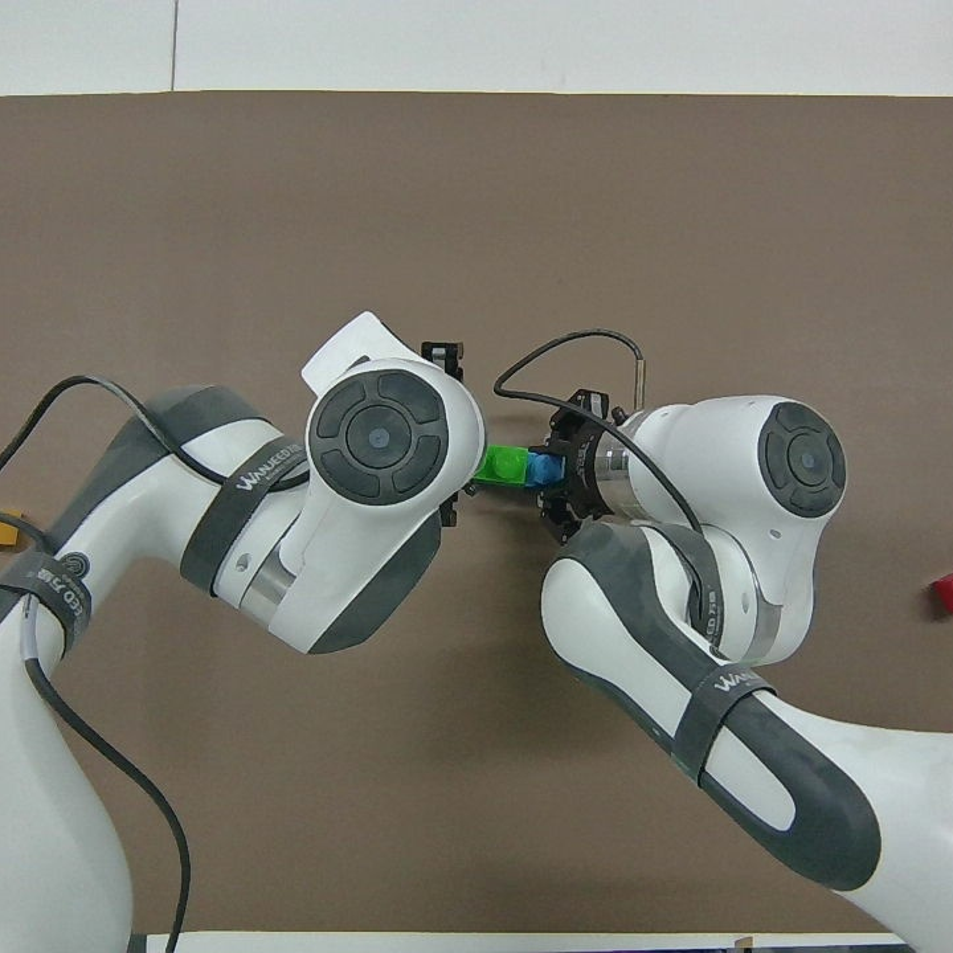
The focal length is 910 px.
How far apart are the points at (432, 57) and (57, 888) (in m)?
0.81
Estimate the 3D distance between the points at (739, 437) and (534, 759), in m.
0.42
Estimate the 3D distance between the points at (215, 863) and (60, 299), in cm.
55.1
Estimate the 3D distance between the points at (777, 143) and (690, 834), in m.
0.66
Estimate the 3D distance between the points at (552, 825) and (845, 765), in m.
0.46
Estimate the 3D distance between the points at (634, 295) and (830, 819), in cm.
57.9
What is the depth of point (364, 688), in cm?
84.0
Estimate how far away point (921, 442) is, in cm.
85.8
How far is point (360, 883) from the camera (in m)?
0.81
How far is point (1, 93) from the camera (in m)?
0.91
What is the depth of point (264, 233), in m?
0.89
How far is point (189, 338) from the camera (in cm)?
87.5
